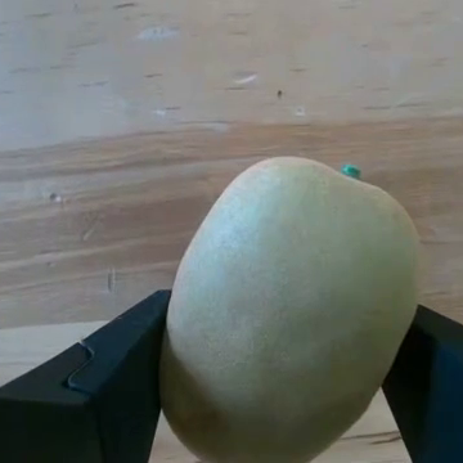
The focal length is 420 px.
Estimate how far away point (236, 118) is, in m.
0.11
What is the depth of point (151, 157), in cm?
11.4
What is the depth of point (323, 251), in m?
0.07
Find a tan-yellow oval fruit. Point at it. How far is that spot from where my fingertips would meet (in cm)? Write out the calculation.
Where the fingertips would meet: pixel (276, 302), depth: about 10.9 cm
Tan-yellow oval fruit: pixel (292, 309), depth: about 7.5 cm
Forward = object depth - fingertip depth = 7.5 - 10.9 = -3.4 cm
Right of the fingertips: about 0.0 cm
Down from the fingertips: about -0.5 cm
Distance = sqrt(forward^2 + right^2 + down^2) = sqrt((-3.4)^2 + 0.0^2 + (-0.5)^2) = 3.4 cm
